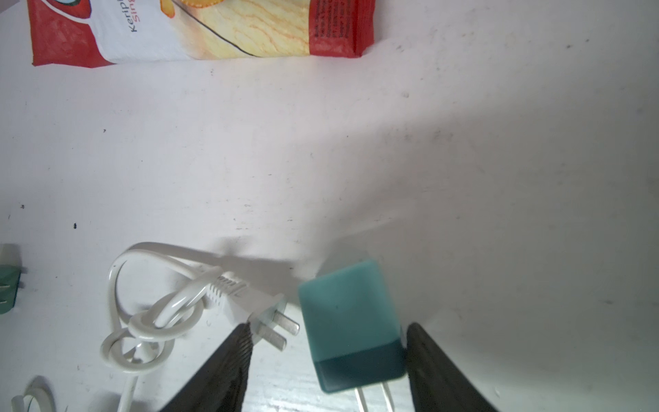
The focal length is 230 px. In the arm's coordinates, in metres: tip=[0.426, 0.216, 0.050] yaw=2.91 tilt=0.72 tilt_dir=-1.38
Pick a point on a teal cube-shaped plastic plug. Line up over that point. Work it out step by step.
Teal cube-shaped plastic plug: at (348, 313)
Where the gripper would land: (331, 328)
Offset right in the image ≈ 0.008 m
Offset up in the image ≈ 0.006 m
Image right, in the arm's axes = (cos(yaw), sin(yaw)) = (cos(2.91), sin(2.91)) = (-0.973, 0.230)
Image up, in the arm's axes = (-sin(yaw), cos(yaw)) = (-0.230, -0.973)
Move = offset right × image right + offset up × image up = 0.008 × (-0.973, 0.230) + 0.006 × (-0.230, -0.973) = (-0.009, -0.004) m
Goal = tip + move = (0.426, 0.216) + (-0.009, -0.004) = (0.417, 0.212) m
Distance to move = √((-0.009)² + (-0.004)²) = 0.010 m
Lined up already (within 0.02 m)? 0.010 < 0.02, so yes
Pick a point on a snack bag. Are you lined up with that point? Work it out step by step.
Snack bag: at (90, 33)
Where the gripper would land: (331, 328)
Offset right in the image ≈ -0.185 m
Offset up in the image ≈ 0.183 m
Image right, in the arm's axes = (cos(yaw), sin(yaw)) = (cos(2.91), sin(2.91)) = (-0.973, 0.230)
Image up, in the arm's axes = (-sin(yaw), cos(yaw)) = (-0.230, -0.973)
Move = offset right × image right + offset up × image up = -0.185 × (-0.973, 0.230) + 0.183 × (-0.230, -0.973) = (0.138, -0.221) m
Goal = tip + move = (0.426, 0.216) + (0.138, -0.221) = (0.564, -0.005) m
Distance to move = √(0.138² + (-0.221)²) = 0.261 m
Lined up (within 0.02 m)? 0.261 ≥ 0.02, so no
